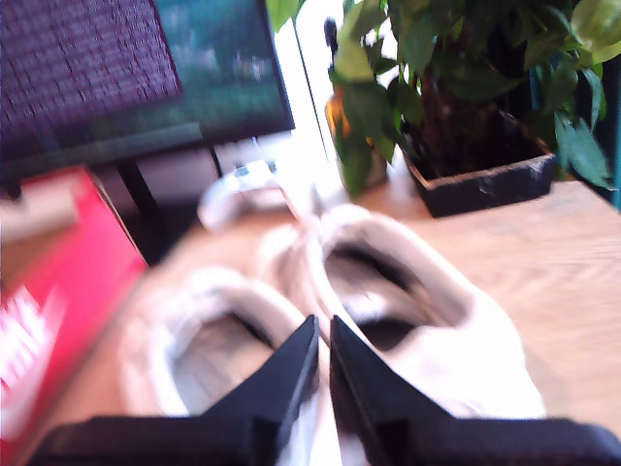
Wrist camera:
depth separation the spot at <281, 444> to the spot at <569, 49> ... 28 cm
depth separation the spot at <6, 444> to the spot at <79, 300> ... 9 cm
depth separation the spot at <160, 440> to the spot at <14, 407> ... 27 cm
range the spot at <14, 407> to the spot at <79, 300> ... 10 cm
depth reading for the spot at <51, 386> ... 36 cm
